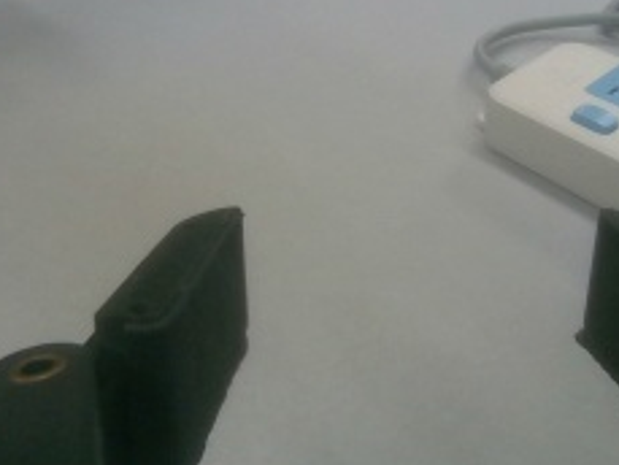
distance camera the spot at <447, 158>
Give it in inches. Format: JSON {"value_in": 10.8}
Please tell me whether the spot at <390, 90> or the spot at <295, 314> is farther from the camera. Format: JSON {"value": "spot at <390, 90>"}
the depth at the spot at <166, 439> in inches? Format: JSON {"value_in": 2.8}
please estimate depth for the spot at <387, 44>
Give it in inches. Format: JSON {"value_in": 14.0}
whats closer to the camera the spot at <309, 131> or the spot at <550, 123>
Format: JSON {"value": "spot at <550, 123>"}
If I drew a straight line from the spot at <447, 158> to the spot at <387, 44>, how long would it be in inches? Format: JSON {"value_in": 4.6}
